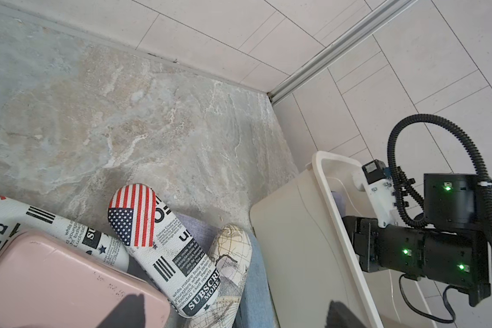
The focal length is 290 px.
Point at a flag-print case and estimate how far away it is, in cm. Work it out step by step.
Position in the image: (149, 226)
Opposite edges: (117, 191), (211, 305)
Size in the image = √((211 − 117)² + (305 − 191)²) = 148 px
Real size ≈ 16.1 cm
Depth = focal length × real size / size in the image = 290 × 16.1 / 148 = 31.5 cm
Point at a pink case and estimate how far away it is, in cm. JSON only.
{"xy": [60, 285], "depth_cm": 24.4}
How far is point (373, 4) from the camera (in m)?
0.670
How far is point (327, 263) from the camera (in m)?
0.387
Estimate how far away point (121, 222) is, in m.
0.314
